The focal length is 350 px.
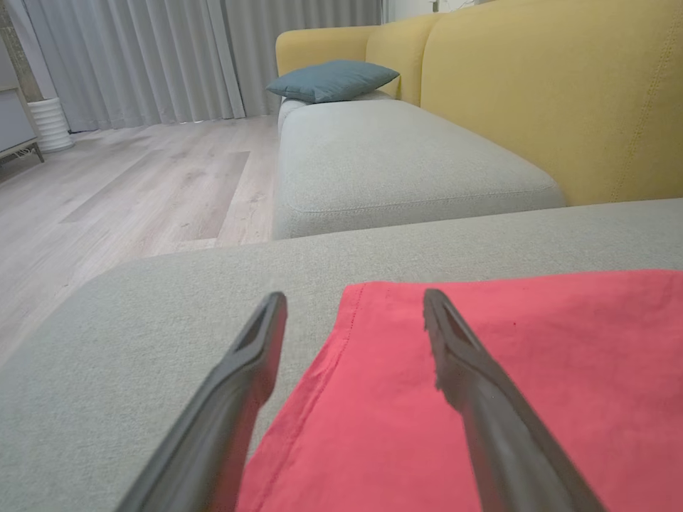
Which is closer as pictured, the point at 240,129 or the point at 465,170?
the point at 465,170

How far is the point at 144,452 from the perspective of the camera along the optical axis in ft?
0.674

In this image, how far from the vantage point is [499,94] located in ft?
3.015

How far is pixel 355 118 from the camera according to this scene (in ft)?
3.774

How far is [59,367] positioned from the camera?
284 millimetres

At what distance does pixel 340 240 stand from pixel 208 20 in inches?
142.46

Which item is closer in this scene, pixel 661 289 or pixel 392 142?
pixel 661 289

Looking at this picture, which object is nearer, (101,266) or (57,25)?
(101,266)

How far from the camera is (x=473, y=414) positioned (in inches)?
2.70

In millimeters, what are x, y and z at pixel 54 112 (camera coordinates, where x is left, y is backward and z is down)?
(2209, -2696, -1106)

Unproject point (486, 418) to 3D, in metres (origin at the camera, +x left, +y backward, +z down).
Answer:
(-0.028, -0.064, 0.031)

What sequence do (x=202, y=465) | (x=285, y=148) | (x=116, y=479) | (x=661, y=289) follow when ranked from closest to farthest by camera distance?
(x=202, y=465) → (x=116, y=479) → (x=661, y=289) → (x=285, y=148)

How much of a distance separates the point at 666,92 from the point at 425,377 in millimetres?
644

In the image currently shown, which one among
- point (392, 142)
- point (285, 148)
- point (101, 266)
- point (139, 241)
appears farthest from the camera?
point (139, 241)

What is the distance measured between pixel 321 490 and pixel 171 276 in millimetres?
293

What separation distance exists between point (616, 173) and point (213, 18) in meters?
3.600

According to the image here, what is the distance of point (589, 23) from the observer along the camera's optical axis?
62.1 cm

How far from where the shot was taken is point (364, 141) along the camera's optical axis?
33.83 inches

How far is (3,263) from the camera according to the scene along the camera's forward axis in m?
1.235

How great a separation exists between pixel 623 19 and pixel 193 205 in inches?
61.03

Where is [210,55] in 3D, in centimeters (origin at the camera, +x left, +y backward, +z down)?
(120.3, -327.9, -186.0)

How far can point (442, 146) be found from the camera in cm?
78.0

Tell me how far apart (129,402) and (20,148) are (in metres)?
2.939
